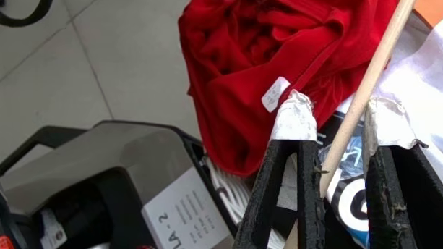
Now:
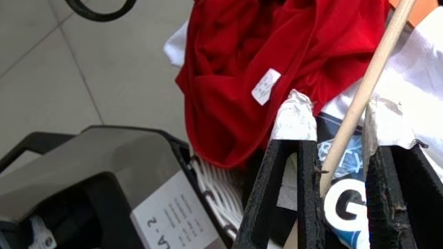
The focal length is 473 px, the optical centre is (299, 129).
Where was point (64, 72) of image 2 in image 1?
[76, 67]
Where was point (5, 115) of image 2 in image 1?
[16, 108]
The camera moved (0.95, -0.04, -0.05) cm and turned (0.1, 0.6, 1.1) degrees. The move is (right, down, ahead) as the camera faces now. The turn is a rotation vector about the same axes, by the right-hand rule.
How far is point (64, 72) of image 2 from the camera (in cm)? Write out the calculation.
In image 1: (76, 67)
Lens distortion: small
Without the rotation = (76, 67) rotated by (-0.1, -0.6, -1.1) degrees = (69, 72)
Disparity in x = 69 - 64 = 5 px, too small to triangulate
Estimated depth: about 105.6 cm
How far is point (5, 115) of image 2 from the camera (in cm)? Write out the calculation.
In image 1: (16, 108)
Lens distortion: small
Without the rotation = (16, 108) rotated by (-0.1, -0.6, -1.1) degrees = (9, 114)
Disparity in x = 9 - 5 = 4 px, too small to triangulate
Estimated depth: about 109.2 cm
